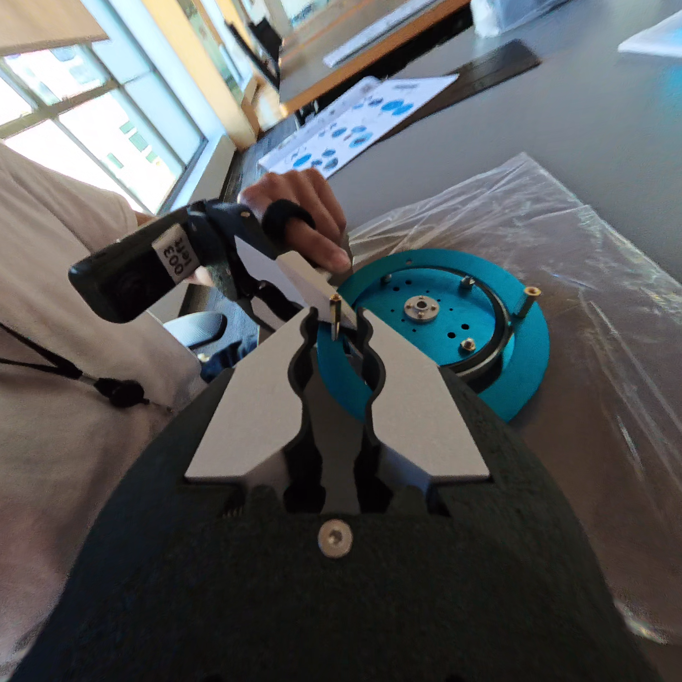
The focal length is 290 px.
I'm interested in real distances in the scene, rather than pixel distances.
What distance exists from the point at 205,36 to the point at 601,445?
225.15 inches

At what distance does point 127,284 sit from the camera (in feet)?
0.62

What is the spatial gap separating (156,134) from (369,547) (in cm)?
416.0

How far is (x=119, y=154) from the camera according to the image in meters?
2.45

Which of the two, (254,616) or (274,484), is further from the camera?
(274,484)

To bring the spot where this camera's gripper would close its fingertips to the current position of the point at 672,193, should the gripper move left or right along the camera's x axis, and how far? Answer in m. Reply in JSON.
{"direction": "right", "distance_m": 0.209}

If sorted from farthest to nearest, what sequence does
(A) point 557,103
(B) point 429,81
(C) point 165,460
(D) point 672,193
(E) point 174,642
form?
(B) point 429,81 → (A) point 557,103 → (D) point 672,193 → (C) point 165,460 → (E) point 174,642

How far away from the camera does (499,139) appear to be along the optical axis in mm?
295

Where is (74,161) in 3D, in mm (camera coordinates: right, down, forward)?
(-1849, -1246, 1982)

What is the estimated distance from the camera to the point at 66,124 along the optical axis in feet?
6.71

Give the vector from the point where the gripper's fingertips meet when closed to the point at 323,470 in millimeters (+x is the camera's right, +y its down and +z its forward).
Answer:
(-10, 95, 24)

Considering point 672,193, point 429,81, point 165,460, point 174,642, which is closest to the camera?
point 174,642

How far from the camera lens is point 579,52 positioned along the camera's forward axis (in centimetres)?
32.5

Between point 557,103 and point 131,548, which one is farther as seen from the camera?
point 557,103

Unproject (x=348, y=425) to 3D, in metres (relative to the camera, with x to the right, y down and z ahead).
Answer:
(0.005, 0.055, 0.187)

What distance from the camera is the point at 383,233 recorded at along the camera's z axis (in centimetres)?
28.7

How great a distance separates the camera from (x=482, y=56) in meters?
0.44

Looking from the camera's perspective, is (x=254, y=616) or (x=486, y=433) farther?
(x=486, y=433)

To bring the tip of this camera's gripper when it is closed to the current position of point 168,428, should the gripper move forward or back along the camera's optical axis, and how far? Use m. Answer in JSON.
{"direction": "back", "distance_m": 0.078}

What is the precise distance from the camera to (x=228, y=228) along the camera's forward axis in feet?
0.61

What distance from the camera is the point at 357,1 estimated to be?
1813 millimetres

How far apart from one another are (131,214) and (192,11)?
5.46 metres

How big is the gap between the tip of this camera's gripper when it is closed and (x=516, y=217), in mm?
176

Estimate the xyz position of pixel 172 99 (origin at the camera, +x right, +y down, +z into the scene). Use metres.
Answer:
(-2.127, -3.039, 3.603)

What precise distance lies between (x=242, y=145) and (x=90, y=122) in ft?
7.42

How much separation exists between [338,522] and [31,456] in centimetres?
27.1

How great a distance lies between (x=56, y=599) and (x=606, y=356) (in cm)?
37.9
